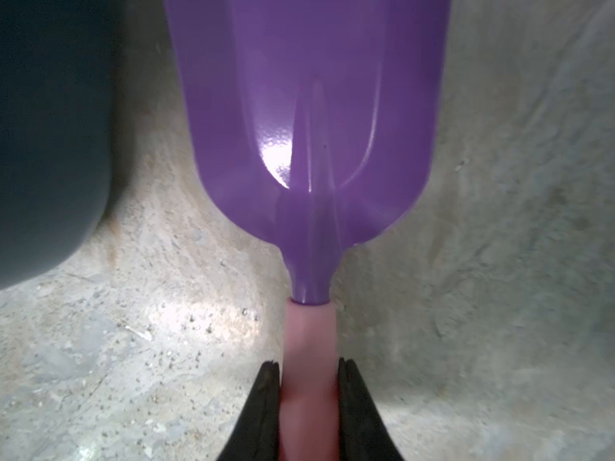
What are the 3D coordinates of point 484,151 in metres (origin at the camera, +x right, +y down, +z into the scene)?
(0.066, -0.027, 0.098)

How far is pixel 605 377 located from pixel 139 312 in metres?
0.193

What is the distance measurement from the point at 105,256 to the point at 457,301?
0.474ft

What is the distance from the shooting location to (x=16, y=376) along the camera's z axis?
0.113 m

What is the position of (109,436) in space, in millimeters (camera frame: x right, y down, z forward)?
(-89, 87, 115)

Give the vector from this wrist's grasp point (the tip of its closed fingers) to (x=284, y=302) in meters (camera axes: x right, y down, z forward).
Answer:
(-0.008, -0.023, 0.010)

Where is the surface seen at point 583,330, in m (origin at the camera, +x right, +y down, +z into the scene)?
(0.110, 0.037, 0.105)

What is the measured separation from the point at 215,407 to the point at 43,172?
0.102 meters

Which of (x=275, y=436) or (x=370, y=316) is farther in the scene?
(x=370, y=316)

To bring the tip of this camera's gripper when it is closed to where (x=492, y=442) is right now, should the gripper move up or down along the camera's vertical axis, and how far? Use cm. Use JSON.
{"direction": "down", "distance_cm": 3.4}

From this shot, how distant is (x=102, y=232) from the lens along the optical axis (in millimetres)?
104

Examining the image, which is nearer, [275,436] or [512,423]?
[275,436]

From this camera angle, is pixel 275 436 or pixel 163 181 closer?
pixel 275 436

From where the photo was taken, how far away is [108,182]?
0.301 feet

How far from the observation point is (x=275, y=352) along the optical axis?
0.108m

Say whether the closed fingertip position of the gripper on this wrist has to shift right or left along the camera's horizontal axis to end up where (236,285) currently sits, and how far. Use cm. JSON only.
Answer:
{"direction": "left", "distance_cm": 2.7}

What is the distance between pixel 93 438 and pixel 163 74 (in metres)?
0.150

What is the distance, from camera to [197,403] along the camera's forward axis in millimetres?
112

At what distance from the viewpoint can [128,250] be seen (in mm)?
105

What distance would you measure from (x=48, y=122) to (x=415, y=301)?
131 mm

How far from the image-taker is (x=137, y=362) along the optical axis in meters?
0.111

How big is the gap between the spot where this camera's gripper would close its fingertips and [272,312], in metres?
0.025

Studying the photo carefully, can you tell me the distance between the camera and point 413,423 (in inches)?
4.38

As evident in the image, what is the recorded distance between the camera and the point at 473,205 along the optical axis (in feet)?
0.330

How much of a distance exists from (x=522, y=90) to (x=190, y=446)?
0.191m
